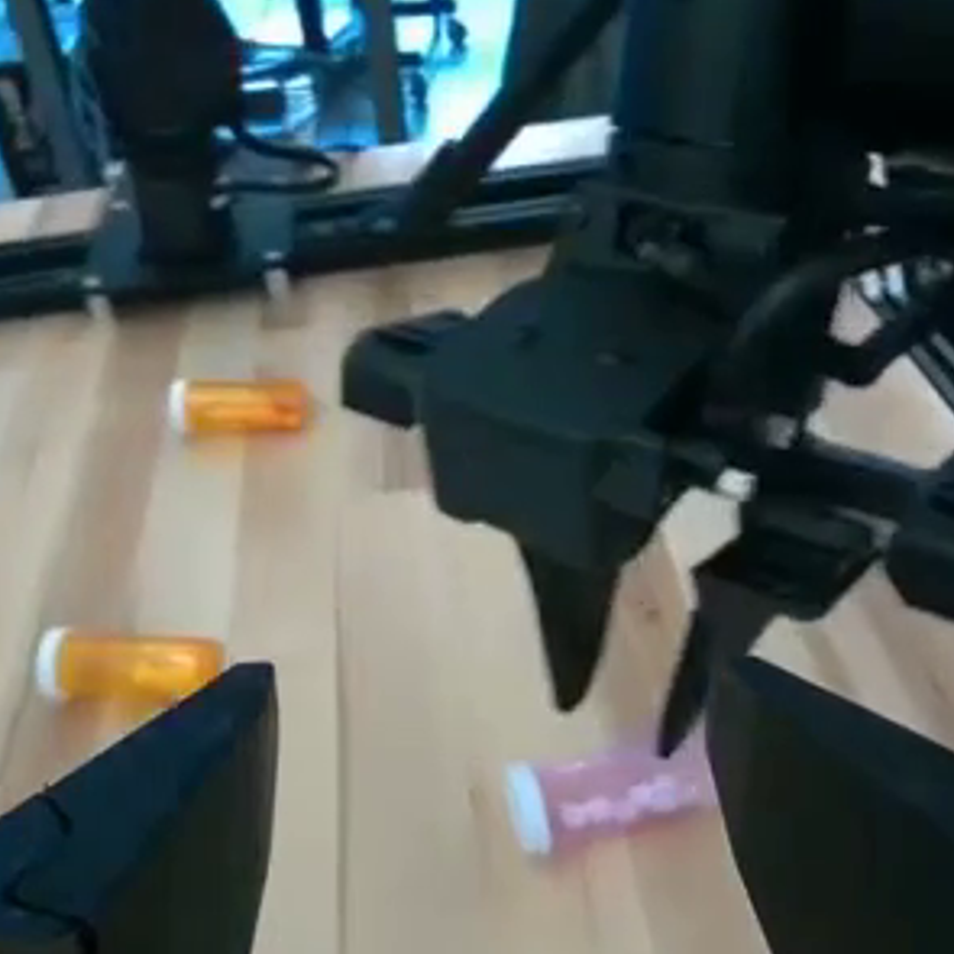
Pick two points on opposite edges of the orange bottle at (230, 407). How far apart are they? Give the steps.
True span ≈ 6.7 cm
Edges: (169, 407), (308, 407)
Span in the image = 308 − 169 = 139 px
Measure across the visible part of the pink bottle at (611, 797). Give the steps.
True span ≈ 2.7 cm
Edges: (605, 754), (617, 833)
Span in the image = √((617 − 605)² + (833 − 754)²) = 80 px
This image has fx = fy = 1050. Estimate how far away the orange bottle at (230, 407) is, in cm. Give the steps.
Depth = focal length × true span ÷ span in the image = 1050 × 6.7 ÷ 139 = 50.6 cm
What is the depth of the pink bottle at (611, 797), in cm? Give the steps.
Depth = focal length × true span ÷ span in the image = 1050 × 2.7 ÷ 80 = 35.4 cm
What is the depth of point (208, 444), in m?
0.514
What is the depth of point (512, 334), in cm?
21.3
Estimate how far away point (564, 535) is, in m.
0.203
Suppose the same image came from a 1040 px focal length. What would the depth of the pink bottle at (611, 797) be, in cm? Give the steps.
Depth = focal length × true span ÷ span in the image = 1040 × 2.7 ÷ 80 = 35.1 cm
